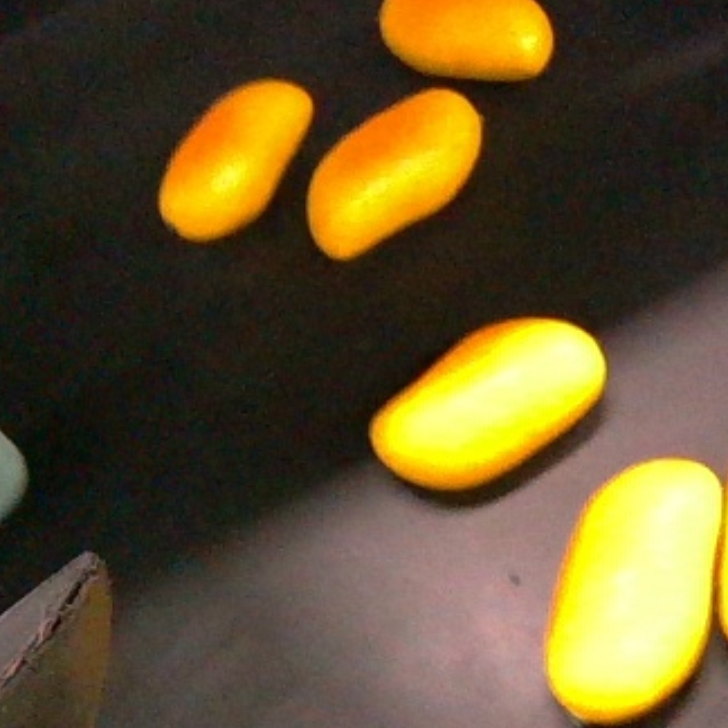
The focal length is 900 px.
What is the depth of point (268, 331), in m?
0.479
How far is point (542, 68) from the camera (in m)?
0.514
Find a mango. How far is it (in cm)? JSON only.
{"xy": [486, 401], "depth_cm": 39.1}
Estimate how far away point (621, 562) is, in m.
0.340
